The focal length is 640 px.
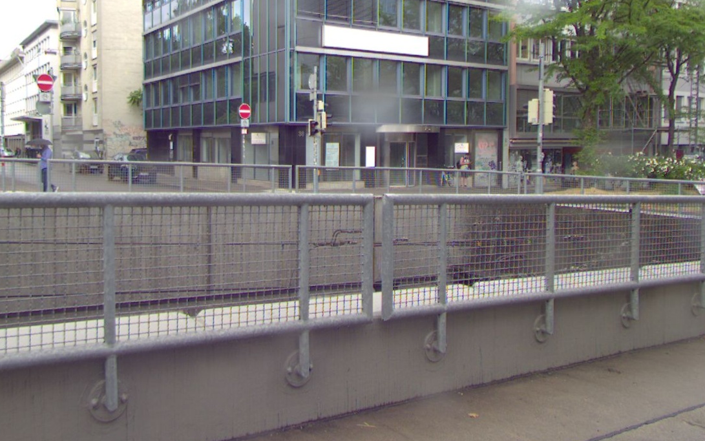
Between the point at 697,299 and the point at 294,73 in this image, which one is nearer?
the point at 697,299

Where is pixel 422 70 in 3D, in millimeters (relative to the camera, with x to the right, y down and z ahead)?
(3438, -7182, 32008)

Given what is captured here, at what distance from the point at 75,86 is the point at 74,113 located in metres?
2.42

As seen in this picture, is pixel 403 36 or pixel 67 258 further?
pixel 403 36

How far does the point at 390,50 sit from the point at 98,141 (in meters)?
30.8

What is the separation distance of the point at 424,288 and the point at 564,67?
2130cm

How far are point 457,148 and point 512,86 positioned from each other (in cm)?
462

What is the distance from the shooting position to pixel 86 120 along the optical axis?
174ft

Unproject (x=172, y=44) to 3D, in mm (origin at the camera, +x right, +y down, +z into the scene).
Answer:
(-12229, -11508, 41464)

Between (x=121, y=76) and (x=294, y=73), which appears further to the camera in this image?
(x=121, y=76)

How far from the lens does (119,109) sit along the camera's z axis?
5080 cm

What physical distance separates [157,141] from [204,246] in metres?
32.0

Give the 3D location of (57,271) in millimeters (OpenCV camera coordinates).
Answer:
(-4815, 828, 9954)

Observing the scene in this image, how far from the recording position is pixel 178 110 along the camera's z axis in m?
36.0

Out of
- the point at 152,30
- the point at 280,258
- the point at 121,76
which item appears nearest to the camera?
the point at 280,258

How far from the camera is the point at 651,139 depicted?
4171 centimetres

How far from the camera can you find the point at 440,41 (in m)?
32.6

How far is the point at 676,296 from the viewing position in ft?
18.7

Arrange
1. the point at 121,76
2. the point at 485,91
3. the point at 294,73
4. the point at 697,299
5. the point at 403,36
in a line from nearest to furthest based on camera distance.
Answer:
the point at 697,299
the point at 294,73
the point at 403,36
the point at 485,91
the point at 121,76

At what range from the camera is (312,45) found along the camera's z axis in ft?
89.5

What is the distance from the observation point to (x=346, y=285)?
13.9m

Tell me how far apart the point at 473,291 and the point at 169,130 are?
86.4 feet

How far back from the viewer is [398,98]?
3116 cm
